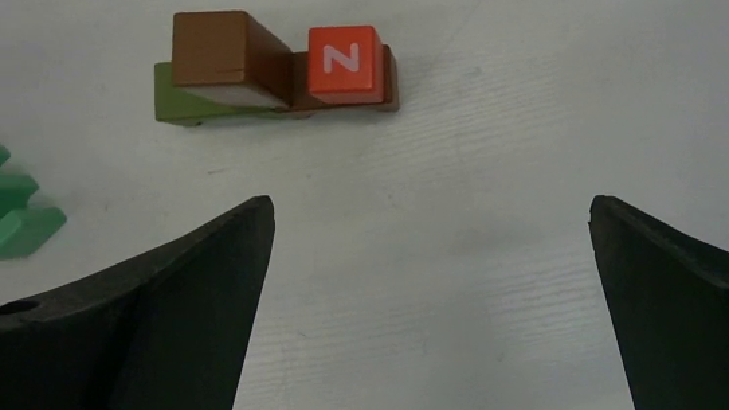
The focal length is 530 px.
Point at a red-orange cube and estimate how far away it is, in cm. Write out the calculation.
Position in the image: (344, 54)
Edge pixels: (309, 65), (383, 65)
Size in pixels = 383 − 309 = 74 px
True size ≈ 3.1 cm
Depth = focal length × true size / size in pixels = 530 × 3.1 / 74 = 22.2 cm
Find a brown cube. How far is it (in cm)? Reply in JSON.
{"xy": [231, 61], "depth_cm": 19.7}
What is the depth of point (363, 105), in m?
0.254
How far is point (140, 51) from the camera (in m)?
0.288
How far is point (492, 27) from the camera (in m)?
0.283
